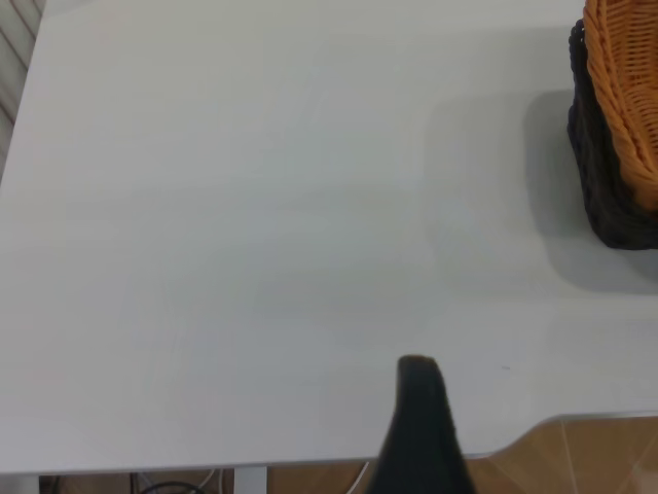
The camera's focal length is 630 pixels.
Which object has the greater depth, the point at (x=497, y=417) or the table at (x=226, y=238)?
table at (x=226, y=238)
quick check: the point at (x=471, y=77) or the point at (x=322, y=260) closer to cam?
point at (x=322, y=260)
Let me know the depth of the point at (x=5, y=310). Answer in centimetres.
50.9
